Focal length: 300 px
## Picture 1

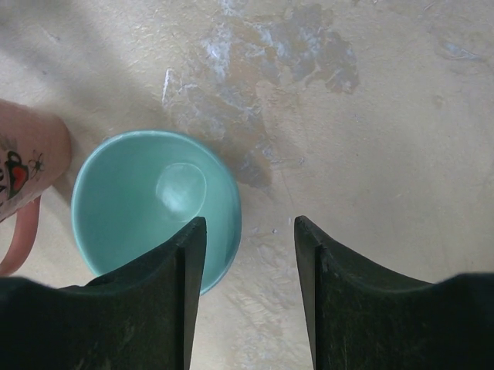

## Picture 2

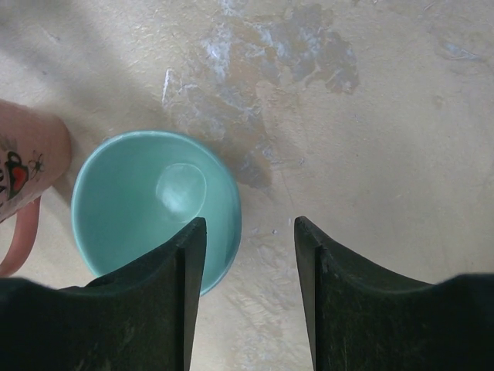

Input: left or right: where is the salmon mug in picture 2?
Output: left
